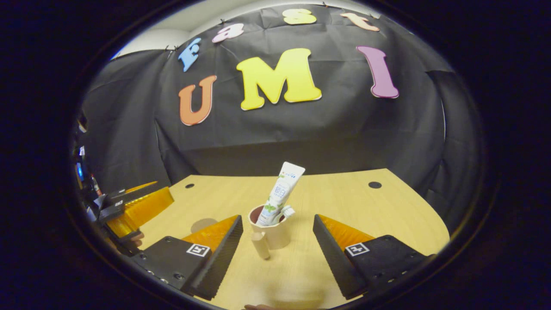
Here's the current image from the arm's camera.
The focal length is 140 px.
What's the depth to the spot at x=285, y=212?
0.229 m
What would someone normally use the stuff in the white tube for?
It is normally used for cleaning teeth.
How far is the toothpaste at x=282, y=193 away from the surface at x=379, y=147?
0.485 m
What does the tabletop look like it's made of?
Light-coloured wood
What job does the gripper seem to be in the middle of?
It seems to be handling a cup that has a tube standing in it.
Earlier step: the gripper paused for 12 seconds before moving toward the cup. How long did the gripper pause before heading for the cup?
12 seconds
